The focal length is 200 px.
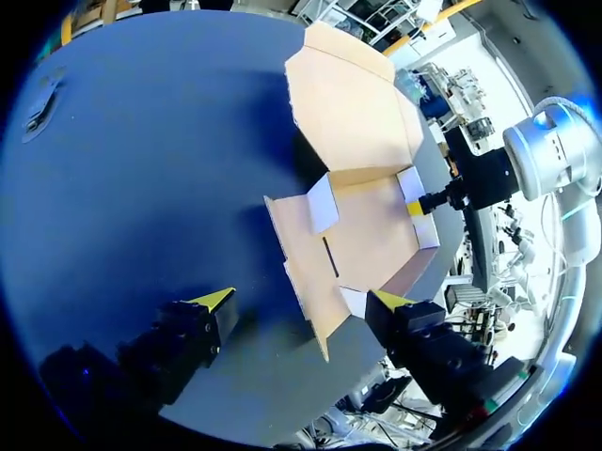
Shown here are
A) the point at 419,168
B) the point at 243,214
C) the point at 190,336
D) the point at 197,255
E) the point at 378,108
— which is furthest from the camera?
the point at 419,168

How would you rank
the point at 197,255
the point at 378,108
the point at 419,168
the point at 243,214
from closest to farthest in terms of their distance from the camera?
the point at 197,255
the point at 243,214
the point at 378,108
the point at 419,168

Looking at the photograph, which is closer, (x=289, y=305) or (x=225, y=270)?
(x=225, y=270)

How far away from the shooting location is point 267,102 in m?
0.200

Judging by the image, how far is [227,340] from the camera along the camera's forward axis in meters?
0.128

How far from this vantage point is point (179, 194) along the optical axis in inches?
5.30

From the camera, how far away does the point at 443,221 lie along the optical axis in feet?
1.304

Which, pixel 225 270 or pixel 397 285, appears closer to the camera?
pixel 225 270

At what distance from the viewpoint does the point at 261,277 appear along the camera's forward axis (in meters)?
0.156

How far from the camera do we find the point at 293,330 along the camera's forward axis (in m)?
0.159

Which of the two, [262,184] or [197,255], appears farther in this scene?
[262,184]

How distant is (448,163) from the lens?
303.1 cm

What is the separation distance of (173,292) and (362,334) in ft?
0.660

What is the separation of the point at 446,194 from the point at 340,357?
24.2 cm

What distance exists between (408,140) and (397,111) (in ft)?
0.155

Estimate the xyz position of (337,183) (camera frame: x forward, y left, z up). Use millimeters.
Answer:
(199, -35, 38)

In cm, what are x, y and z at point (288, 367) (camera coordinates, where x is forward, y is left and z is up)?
(14.6, 1.3, -13.7)

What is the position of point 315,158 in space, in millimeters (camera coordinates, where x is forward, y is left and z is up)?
(215, -15, 70)

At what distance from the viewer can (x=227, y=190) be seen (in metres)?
0.157

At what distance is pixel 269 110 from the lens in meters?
0.198

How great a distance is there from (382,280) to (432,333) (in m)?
0.173

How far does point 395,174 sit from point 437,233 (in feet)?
0.633

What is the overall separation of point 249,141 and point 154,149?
3.62 inches
